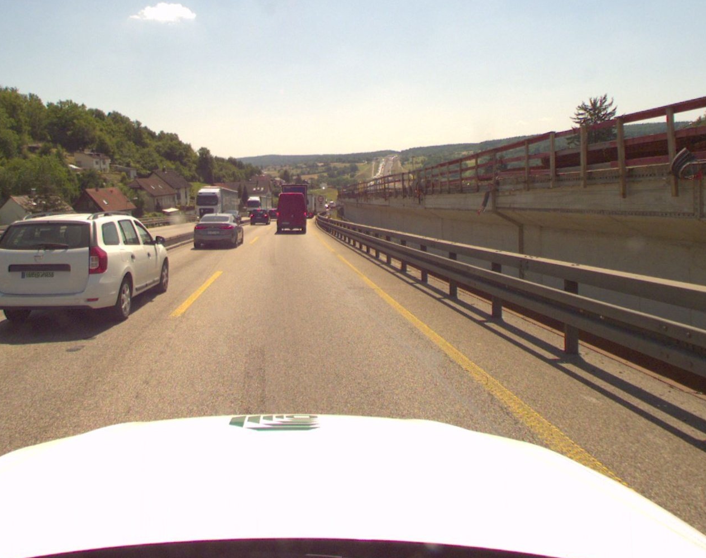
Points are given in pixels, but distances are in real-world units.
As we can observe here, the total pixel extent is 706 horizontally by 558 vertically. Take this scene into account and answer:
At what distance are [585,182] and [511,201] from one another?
201 inches

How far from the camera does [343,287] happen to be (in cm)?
1103

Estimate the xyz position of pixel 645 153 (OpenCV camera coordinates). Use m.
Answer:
(7.11, -3.15, 14.58)

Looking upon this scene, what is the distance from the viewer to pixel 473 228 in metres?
27.6

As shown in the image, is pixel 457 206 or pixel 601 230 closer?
pixel 601 230

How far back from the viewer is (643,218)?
46.4ft

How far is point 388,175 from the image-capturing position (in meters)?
40.7

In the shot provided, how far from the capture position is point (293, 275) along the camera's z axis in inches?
511

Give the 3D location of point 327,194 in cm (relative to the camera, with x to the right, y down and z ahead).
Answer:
(-350, -1008, 6489)

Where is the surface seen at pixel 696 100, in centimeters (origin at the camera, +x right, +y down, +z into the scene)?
(678, -359, 1181)

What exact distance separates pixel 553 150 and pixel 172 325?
1381 cm

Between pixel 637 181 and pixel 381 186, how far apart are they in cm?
3126

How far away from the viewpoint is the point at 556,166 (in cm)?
1862

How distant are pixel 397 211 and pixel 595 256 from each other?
25024 millimetres

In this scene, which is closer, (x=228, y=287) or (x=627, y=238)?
(x=228, y=287)

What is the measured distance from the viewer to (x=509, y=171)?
21652mm

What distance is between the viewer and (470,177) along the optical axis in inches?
969

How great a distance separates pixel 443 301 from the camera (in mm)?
9629

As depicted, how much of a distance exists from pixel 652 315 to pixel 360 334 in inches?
128

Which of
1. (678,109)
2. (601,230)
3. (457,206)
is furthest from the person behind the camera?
(457,206)

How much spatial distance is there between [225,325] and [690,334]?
509 cm

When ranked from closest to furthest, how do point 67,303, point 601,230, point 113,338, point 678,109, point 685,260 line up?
point 67,303 < point 113,338 < point 678,109 < point 685,260 < point 601,230
